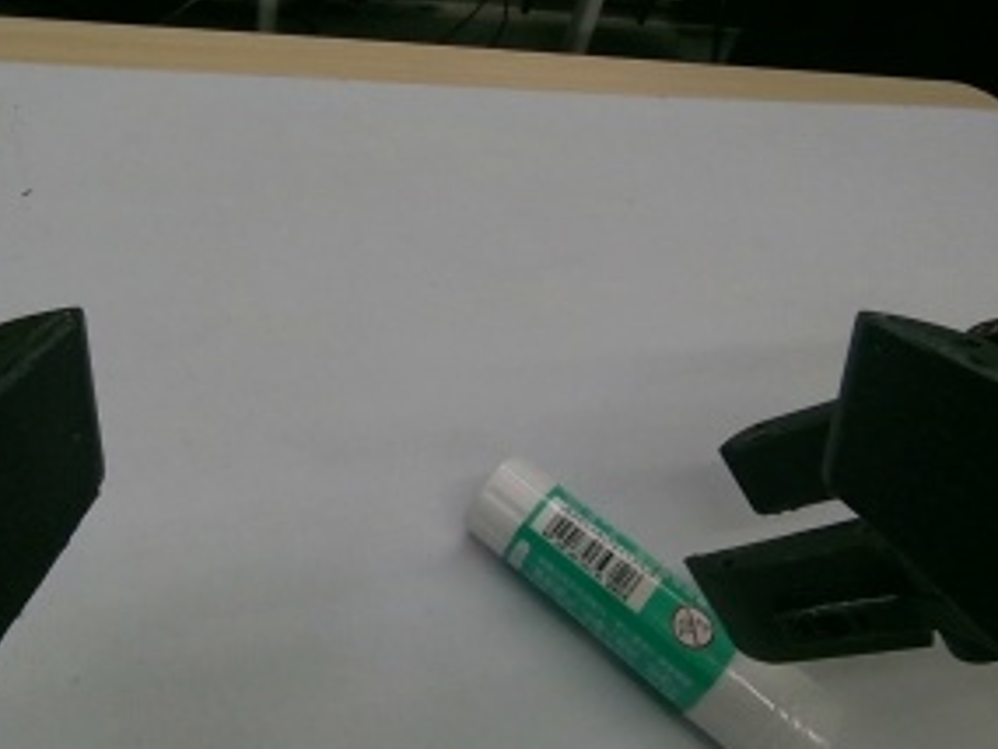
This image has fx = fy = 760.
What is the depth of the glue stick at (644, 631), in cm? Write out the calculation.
Real size ~ 2.4 cm
Edges: (623, 659), (681, 585)
Size in pixels = sqrt((681 - 623)**2 + (659 - 585)**2) = 94 px
Depth = focal length * real size / size in pixels = 760 * 2.4 / 94 = 19.4 cm
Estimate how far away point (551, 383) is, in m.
0.269
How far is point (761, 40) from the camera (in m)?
1.398
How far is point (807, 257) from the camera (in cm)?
36.3
